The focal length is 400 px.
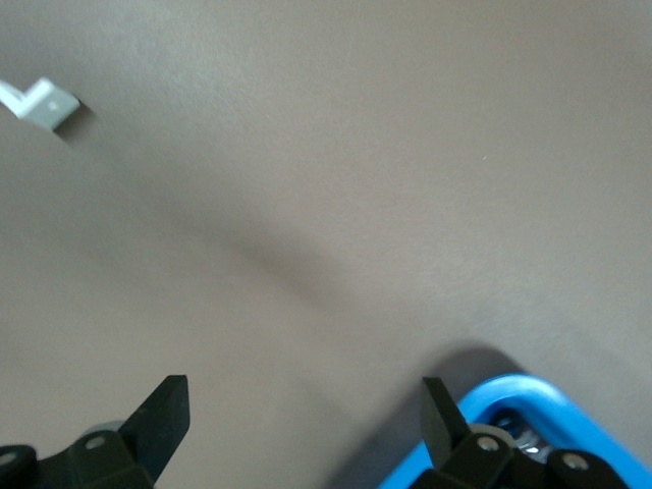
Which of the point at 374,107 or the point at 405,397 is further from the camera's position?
the point at 405,397

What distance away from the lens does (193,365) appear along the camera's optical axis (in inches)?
9.85

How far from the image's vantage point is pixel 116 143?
0.769ft

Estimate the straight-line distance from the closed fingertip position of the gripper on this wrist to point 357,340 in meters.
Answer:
0.091

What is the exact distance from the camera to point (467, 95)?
0.236 m

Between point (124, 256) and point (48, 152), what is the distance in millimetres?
76

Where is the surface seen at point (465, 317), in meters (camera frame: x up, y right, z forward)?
(-0.044, 0.087, 0.251)

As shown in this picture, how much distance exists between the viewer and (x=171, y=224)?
24.0 cm

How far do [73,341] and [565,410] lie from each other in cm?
29.9

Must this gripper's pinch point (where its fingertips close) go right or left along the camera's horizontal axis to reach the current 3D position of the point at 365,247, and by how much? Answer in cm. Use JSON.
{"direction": "right", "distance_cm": 3.3}

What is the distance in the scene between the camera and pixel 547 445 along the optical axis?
0.823 feet

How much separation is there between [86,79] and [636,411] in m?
0.406

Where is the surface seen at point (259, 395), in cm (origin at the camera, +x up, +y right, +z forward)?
(-9.5, -4.5, 25.3)

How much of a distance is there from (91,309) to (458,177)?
242mm

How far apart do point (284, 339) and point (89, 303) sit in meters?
0.124

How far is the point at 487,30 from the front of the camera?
9.13 inches

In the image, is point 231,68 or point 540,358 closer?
point 231,68

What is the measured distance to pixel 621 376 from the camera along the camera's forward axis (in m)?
0.258

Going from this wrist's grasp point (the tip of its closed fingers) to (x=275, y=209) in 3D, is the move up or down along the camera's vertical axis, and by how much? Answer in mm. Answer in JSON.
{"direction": "up", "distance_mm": 86}

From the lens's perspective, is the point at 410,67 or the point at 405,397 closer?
the point at 410,67

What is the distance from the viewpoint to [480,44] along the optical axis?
9.16 inches

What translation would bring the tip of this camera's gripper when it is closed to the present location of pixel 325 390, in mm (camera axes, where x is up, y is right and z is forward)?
(-29, 8, 90)

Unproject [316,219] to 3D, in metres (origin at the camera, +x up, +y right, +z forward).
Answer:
(0.018, -0.008, 0.242)

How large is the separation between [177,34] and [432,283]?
0.214 meters

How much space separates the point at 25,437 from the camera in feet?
0.828
